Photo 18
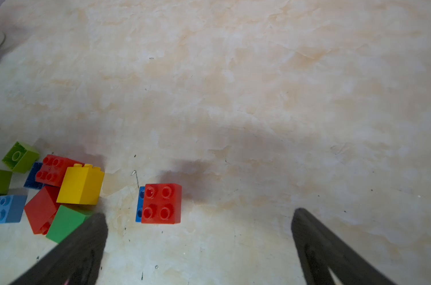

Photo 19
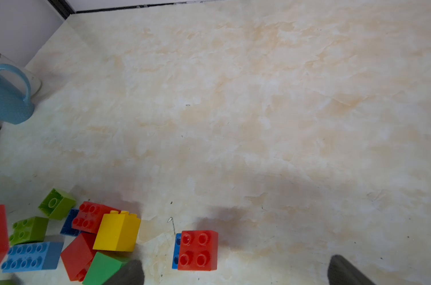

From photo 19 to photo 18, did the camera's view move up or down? down
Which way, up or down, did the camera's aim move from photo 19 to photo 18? down
